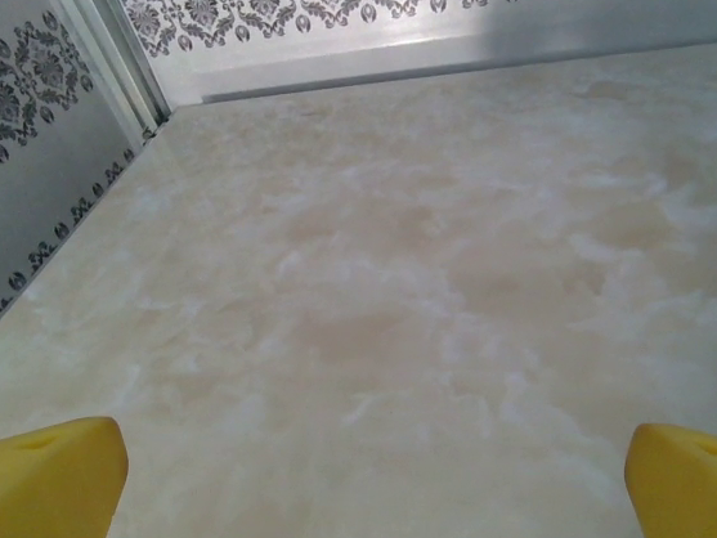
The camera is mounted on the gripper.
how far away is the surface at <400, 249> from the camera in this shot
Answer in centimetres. 27.2 centimetres.
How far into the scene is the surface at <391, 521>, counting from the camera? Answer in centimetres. 17.4 centimetres.
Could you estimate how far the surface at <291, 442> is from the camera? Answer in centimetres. 20.4 centimetres.
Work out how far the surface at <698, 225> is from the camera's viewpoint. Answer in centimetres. 23.9 centimetres.
